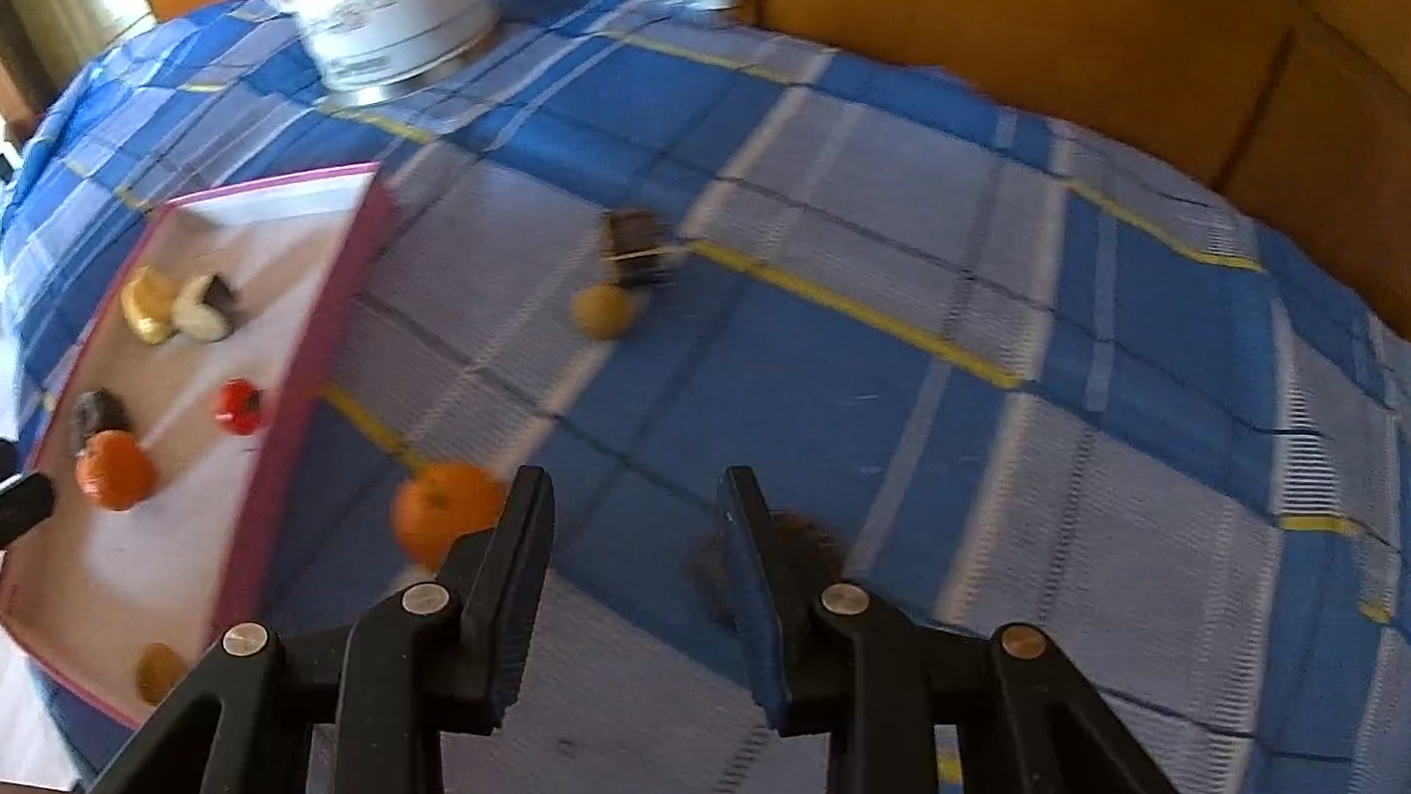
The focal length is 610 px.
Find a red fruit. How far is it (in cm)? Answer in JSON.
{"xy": [236, 399], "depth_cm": 22.5}
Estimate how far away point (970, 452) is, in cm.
21.1
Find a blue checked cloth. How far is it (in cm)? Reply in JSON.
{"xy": [1062, 395], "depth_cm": 21.8}
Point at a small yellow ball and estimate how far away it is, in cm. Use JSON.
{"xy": [599, 310], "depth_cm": 25.0}
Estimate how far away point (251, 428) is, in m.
0.230
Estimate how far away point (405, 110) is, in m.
0.389
